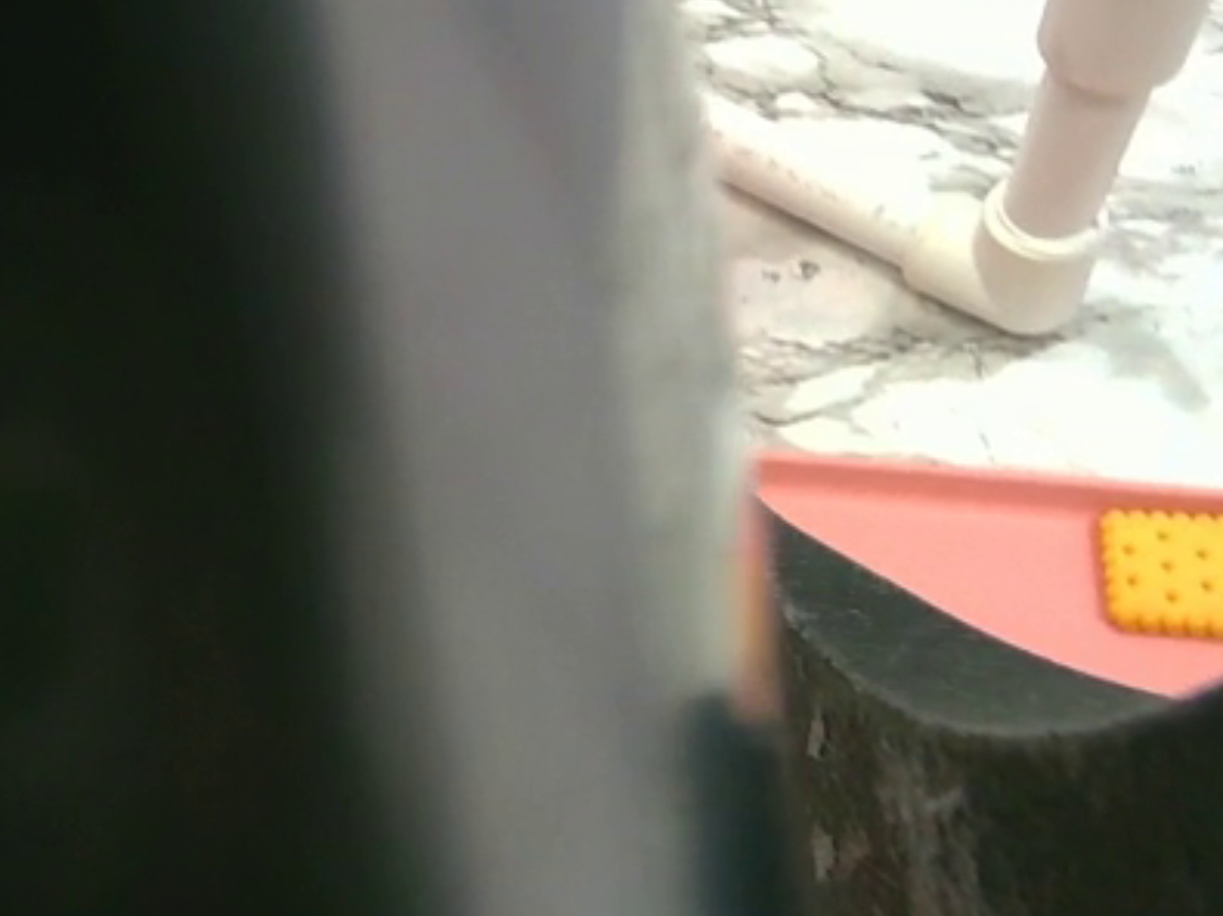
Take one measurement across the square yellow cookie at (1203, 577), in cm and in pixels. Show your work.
True size ≈ 3.3 cm
Edge pixels: (1201, 635), (1207, 514)
Size in the image = √((1207 - 1201)² + (635 - 514)²) = 121 px
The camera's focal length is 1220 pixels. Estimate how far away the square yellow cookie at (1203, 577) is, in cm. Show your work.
Depth = focal length × true size / size in the image = 1220 × 3.3 / 121 = 33.3 cm
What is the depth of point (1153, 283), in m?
0.38
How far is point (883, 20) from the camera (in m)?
0.47
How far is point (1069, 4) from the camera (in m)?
0.28
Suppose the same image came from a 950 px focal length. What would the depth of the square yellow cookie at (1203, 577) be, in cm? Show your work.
Depth = focal length × true size / size in the image = 950 × 3.3 / 121 = 25.9 cm
